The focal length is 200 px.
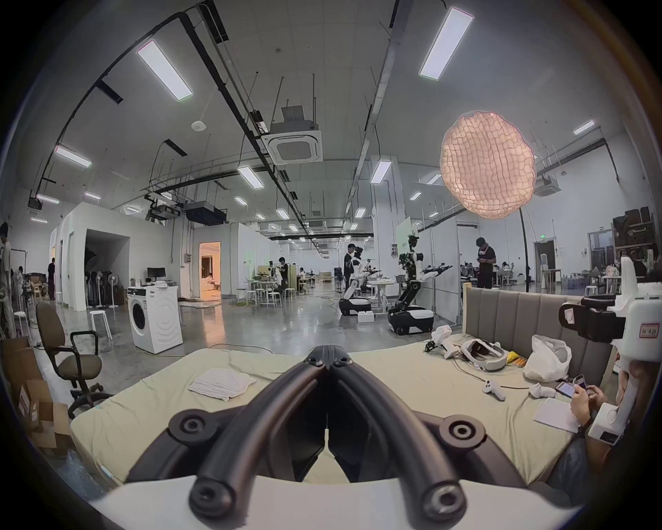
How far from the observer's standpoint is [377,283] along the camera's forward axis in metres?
4.098

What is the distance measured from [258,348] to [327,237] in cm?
648.0

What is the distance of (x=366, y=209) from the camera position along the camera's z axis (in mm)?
7986

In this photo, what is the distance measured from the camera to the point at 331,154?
20.962 ft

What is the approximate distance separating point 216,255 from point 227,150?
4151 mm

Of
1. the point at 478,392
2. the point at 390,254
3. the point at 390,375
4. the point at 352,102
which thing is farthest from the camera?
the point at 390,254

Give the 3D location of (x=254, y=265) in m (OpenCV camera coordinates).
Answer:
(-3.213, -0.030, 7.779)

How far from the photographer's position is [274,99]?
3.612 meters

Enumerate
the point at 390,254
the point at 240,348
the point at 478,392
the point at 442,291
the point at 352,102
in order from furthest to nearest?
the point at 390,254 → the point at 352,102 → the point at 442,291 → the point at 240,348 → the point at 478,392

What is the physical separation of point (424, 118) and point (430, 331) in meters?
5.603

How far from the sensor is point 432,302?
3.670m

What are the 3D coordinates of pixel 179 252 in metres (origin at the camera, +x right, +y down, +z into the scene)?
(-6.000, -0.534, 6.222)

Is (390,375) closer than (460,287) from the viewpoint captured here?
Yes

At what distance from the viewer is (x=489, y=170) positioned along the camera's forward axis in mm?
1028

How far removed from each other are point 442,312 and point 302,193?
797.6 cm

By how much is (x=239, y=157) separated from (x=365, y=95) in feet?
15.269

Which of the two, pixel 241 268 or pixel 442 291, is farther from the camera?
pixel 241 268

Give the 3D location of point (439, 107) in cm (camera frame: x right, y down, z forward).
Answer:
(294.3, -429.7, 360.7)

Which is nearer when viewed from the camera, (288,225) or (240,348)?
(240,348)

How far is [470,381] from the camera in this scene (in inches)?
25.30

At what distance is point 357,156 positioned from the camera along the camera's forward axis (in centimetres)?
642.4

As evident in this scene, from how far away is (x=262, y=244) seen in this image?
786.0 centimetres

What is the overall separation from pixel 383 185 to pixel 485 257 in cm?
447.9
